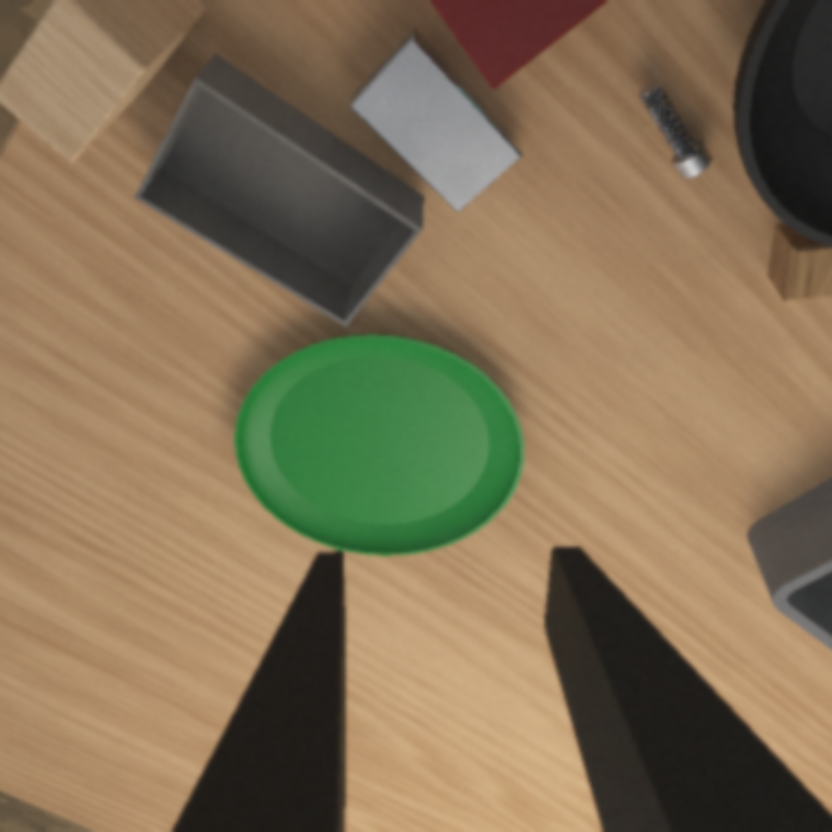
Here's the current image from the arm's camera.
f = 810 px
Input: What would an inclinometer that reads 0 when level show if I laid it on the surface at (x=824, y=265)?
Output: 0 deg.
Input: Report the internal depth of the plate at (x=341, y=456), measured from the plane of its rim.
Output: 0.3 inches.
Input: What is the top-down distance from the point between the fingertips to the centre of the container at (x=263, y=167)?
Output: 2.9 inches.
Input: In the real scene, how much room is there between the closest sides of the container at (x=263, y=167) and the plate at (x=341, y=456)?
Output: 0.7 inches.
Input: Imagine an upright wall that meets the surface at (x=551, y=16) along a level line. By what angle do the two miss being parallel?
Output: 90 deg.
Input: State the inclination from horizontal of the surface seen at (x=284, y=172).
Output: 0 deg.
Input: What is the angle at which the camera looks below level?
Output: 52 deg.
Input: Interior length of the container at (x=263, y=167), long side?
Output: 3.6 inches.
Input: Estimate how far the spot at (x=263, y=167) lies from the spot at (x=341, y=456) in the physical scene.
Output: 5.9 inches.
